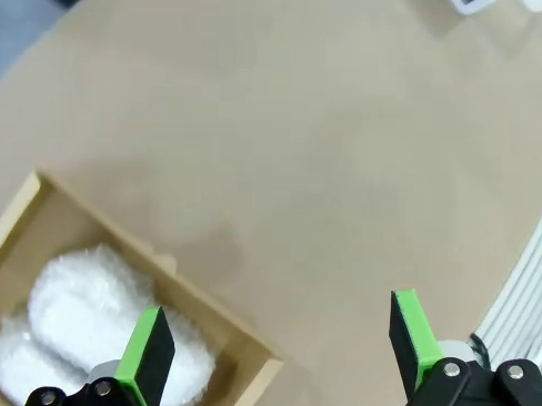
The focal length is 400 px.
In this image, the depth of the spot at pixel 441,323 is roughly 17.8 in.
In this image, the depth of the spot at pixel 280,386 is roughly 15.7 in.
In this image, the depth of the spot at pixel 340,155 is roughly 16.4 in.
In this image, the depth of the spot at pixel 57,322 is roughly 10.4 in.
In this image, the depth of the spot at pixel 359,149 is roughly 16.6 in.
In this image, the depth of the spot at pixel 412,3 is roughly 17.5 in.
